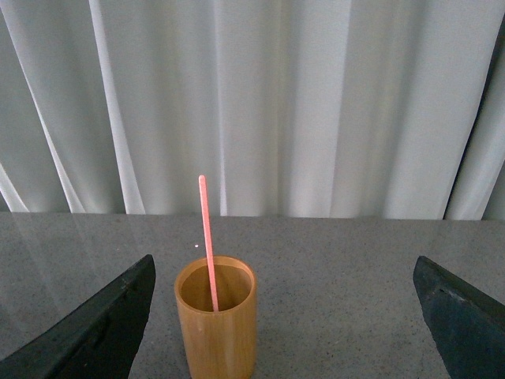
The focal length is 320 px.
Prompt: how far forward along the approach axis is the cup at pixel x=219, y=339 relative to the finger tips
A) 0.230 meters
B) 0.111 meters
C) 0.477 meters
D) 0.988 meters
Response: B)

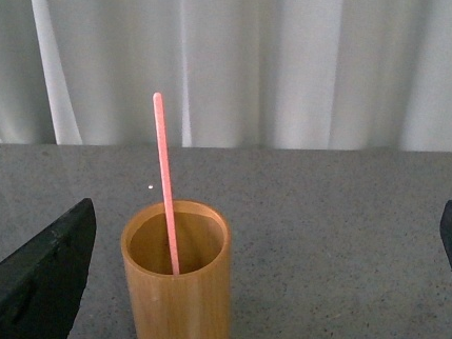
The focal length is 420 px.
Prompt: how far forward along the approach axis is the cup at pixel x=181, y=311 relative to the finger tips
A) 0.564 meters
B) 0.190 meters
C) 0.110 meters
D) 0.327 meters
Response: C)

